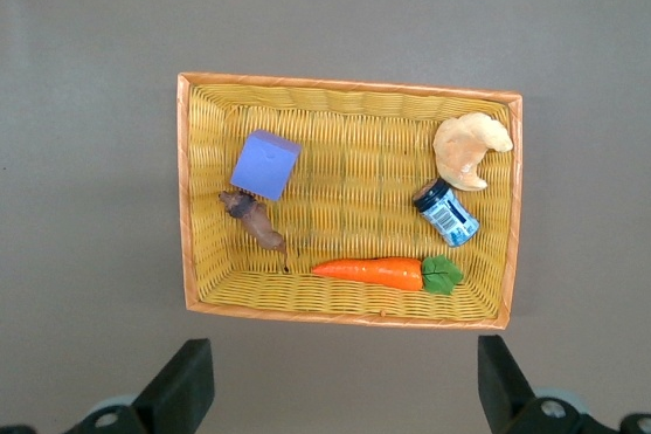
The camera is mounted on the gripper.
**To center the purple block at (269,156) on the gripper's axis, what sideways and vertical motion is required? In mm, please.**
left 108 millimeters and up 44 millimeters

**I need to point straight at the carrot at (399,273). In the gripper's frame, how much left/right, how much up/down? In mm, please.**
right 43 millimeters and down 105 millimeters

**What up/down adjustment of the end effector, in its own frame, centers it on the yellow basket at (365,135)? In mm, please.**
up 66 millimeters

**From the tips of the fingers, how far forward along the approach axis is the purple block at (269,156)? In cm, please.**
36 centimeters

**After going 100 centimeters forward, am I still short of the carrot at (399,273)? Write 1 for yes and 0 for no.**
0

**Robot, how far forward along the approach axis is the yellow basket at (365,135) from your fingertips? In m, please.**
0.42 meters

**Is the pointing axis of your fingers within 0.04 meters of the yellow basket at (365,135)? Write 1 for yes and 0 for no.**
0

